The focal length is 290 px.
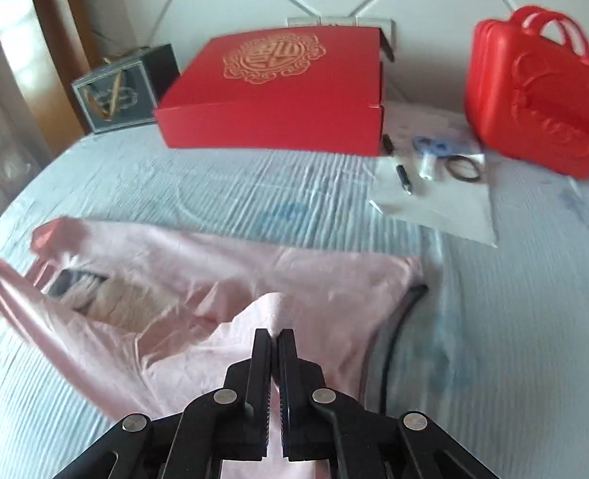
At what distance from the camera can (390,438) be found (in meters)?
0.062

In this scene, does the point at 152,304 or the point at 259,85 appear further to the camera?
the point at 259,85

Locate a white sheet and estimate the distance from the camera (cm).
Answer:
(437, 193), 35.6 cm

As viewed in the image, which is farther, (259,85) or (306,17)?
(306,17)

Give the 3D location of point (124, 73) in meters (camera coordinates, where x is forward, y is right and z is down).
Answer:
(0.480, -0.359, -0.370)

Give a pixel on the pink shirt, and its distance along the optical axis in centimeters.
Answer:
[232,264], 29.3 centimeters

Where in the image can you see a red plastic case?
(537,93)

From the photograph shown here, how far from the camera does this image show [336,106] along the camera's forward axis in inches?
15.00

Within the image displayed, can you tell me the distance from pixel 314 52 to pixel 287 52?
1.78 inches

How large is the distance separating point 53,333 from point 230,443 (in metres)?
0.305

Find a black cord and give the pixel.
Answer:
(394, 336)

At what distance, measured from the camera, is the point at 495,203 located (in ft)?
1.123

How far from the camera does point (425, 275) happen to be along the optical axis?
282 mm

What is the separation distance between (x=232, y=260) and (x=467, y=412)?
0.279 meters

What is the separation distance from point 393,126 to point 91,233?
0.518m

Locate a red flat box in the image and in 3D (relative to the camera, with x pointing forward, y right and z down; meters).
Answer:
(275, 93), at (0.387, -0.025, -0.213)

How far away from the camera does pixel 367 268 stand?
27.8 cm

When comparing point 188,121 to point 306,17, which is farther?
point 306,17

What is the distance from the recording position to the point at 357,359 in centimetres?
22.7

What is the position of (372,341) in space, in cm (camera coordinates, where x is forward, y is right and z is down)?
(23.9, 7.0, 8.8)

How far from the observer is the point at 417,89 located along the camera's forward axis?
0.703 metres

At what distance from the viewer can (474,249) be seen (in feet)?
0.981
